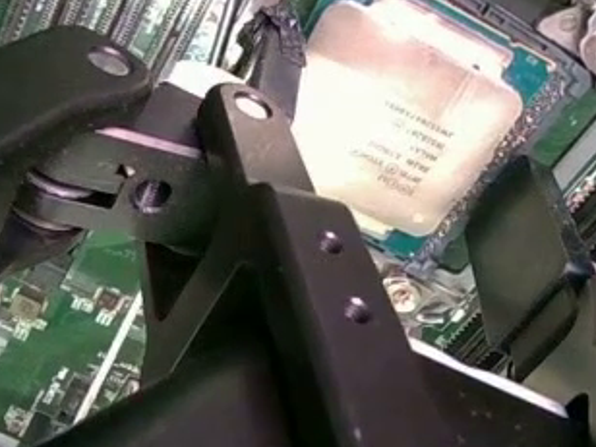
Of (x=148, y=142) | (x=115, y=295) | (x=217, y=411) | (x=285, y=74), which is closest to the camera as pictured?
(x=217, y=411)

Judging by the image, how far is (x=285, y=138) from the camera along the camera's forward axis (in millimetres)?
109

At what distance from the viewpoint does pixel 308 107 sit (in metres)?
0.147

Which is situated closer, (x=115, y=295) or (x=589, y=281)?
(x=589, y=281)

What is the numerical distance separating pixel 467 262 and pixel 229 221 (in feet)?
0.294

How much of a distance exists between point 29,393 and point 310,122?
120mm

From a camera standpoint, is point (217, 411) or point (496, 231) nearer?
point (217, 411)

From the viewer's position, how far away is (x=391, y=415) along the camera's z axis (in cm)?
7.1

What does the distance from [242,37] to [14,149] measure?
0.226ft

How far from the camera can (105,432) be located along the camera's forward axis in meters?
0.066

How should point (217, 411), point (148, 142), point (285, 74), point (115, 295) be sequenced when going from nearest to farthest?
point (217, 411) < point (148, 142) < point (285, 74) < point (115, 295)

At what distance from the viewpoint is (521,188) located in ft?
0.474

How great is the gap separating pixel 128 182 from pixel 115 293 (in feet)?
0.292

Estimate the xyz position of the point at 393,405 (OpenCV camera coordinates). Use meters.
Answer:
(0.009, 0.017, 0.072)

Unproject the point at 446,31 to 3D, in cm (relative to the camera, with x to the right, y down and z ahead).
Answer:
(2.8, -3.6, 14.0)

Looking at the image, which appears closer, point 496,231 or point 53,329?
point 496,231

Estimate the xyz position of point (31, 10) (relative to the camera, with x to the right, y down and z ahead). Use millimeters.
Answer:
(-51, -41, 147)

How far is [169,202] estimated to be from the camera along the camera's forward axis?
11.1 cm

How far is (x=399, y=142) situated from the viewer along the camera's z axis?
150 mm

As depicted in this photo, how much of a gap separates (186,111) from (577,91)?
3.06 inches

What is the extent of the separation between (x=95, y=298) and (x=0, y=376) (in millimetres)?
42

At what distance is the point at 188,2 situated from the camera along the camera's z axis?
5.71 inches

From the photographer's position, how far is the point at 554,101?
14.9 cm
